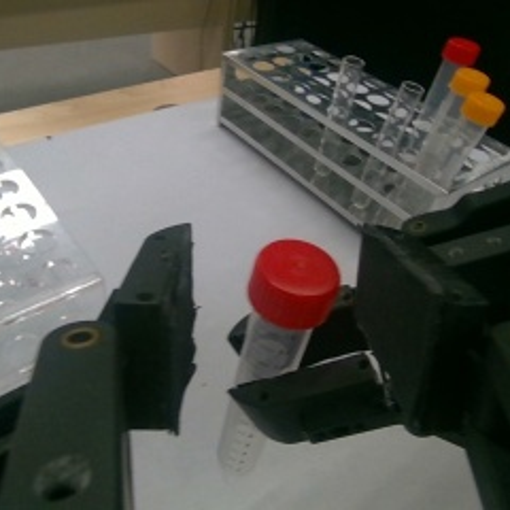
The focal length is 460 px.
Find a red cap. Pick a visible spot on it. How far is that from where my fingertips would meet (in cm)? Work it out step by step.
Where the fingertips would meet: pixel (270, 263), depth ≈ 11.2 cm
Red cap: pixel (294, 283), depth ≈ 10.5 cm
Forward = object depth − fingertip depth = 10.5 − 11.2 = -0.7 cm
Right of the fingertips ≈ 0.5 cm
Down from the fingertips ≈ 0.4 cm
Distance = √(forward² + right² + down²) = √((-0.7)² + 0.5² + 0.4²) = 0.9 cm
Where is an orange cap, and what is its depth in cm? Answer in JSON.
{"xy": [483, 107], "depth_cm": 26.1}
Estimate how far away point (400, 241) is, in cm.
9.5
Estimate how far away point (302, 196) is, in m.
0.394
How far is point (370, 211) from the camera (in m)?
0.345
